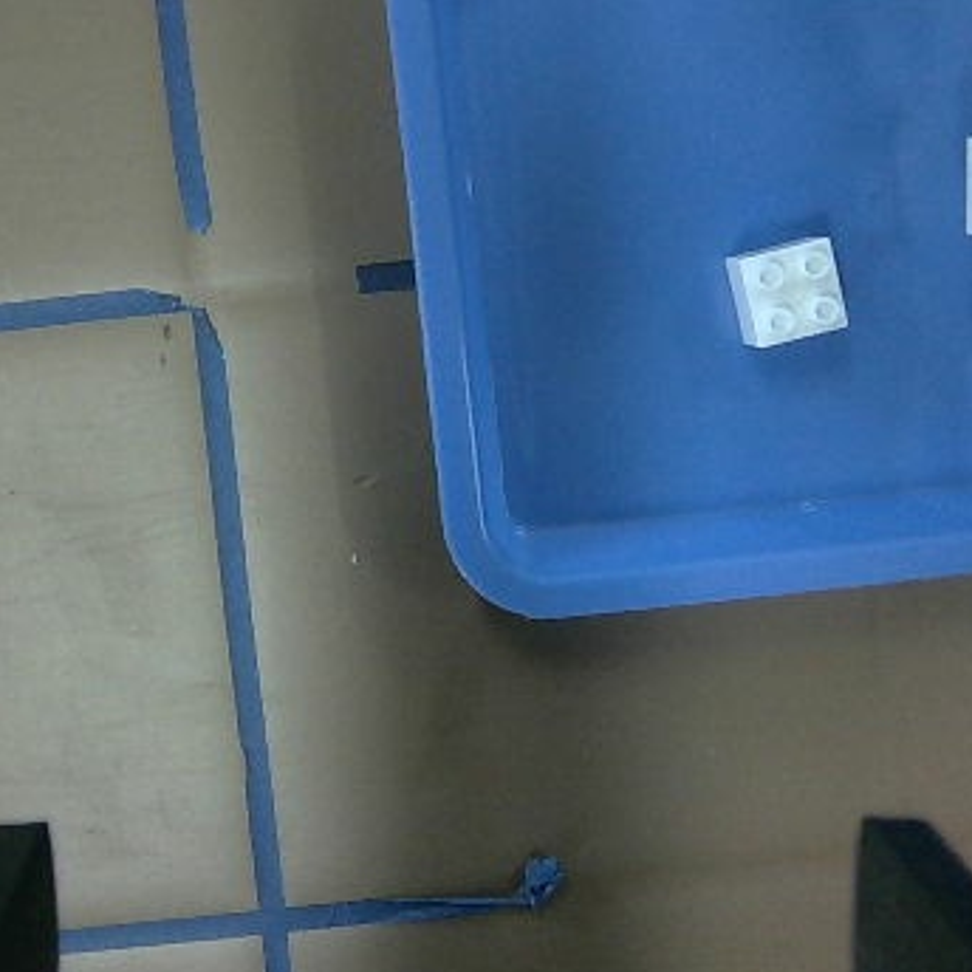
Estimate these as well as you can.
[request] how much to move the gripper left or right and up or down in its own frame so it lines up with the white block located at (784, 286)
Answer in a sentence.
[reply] To line the gripper up with the white block located at (784, 286) in its own frame, it should move 13.3 cm to the right and 5.0 cm up.
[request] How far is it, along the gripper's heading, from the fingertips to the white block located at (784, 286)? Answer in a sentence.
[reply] Only counting the approach direction, the white block located at (784, 286) is forward of the fingertip plane by 30.5 cm.
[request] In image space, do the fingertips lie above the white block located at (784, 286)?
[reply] No.
